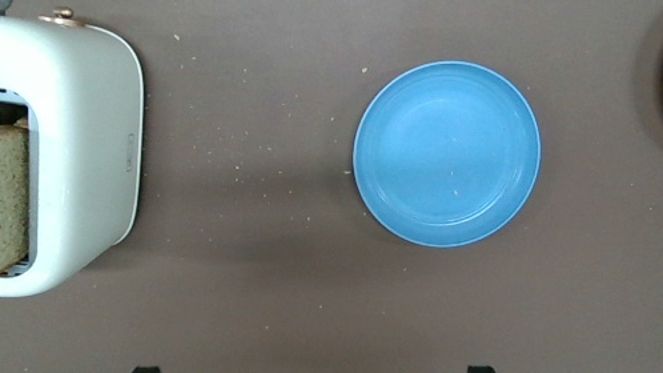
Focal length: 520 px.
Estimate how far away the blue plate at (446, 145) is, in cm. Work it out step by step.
Physical span ≈ 19.7 cm
Edge pixels: (354, 154), (539, 154)
Span in pixels = 539 - 354 = 185 px
Depth = focal length × physical span / span in pixels = 520 × 19.7 / 185 = 55.4 cm
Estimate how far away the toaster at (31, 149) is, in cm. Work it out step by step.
Physical span ≈ 21.7 cm
Edge pixels: (31, 19), (31, 293)
Span in pixels = 293 - 19 = 274 px
Depth = focal length × physical span / span in pixels = 520 × 21.7 / 274 = 41.2 cm
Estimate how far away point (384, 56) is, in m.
0.54
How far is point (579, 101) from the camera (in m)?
0.56
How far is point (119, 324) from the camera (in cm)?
59.7
